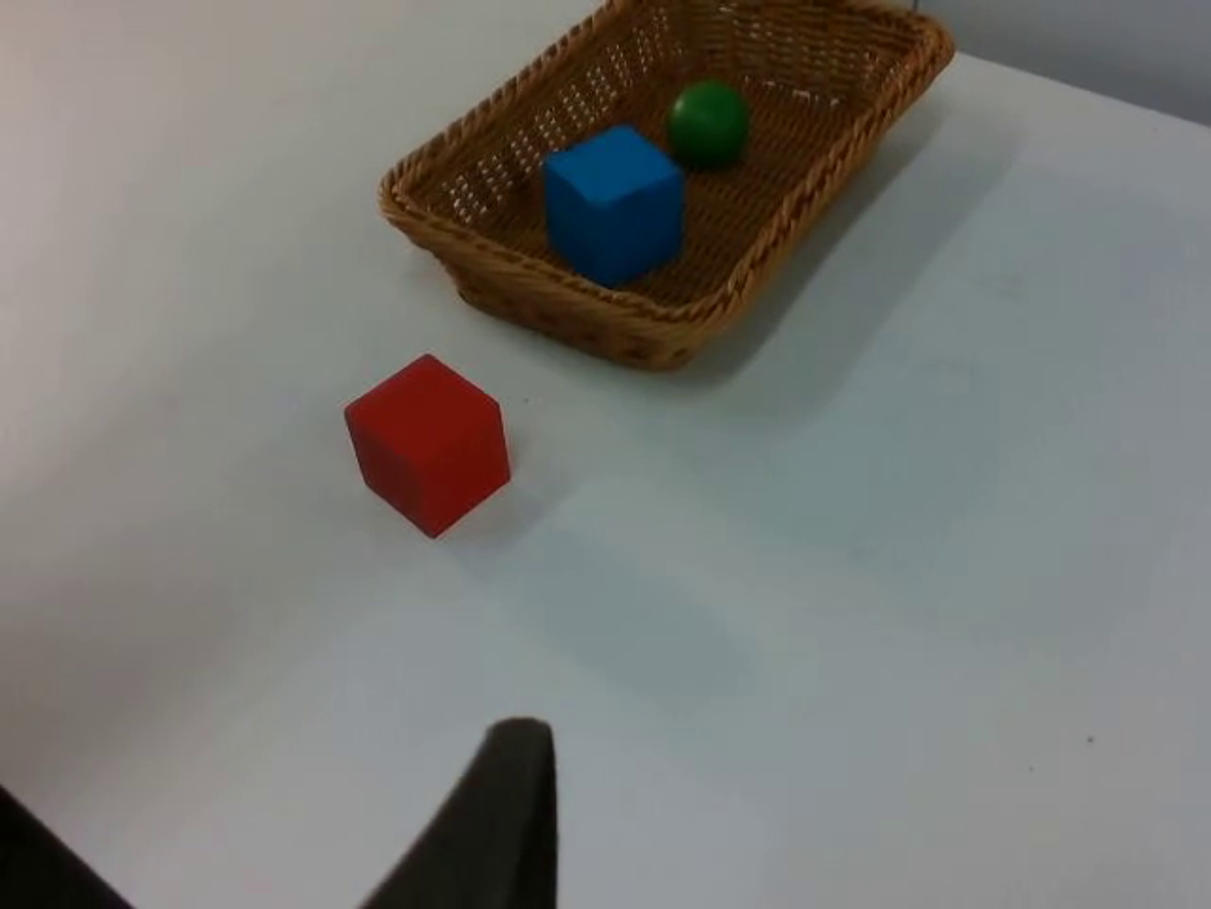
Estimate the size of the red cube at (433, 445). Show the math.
Actual span ≈ 6.6 cm
Edges: (388, 380), (475, 506)
Span in the image = √((475 − 388)² + (506 − 380)²) = 153 px
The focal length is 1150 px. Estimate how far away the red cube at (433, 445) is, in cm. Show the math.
Distance = focal length × actual span / span in the image = 1150 × 6.6 / 153 = 49.6 cm
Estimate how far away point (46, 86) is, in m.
0.76
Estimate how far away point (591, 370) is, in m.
0.56
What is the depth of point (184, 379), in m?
0.57
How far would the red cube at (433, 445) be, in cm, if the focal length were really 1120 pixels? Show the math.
Distance = focal length × actual span / span in the image = 1120 × 6.6 / 153 = 48.3 cm
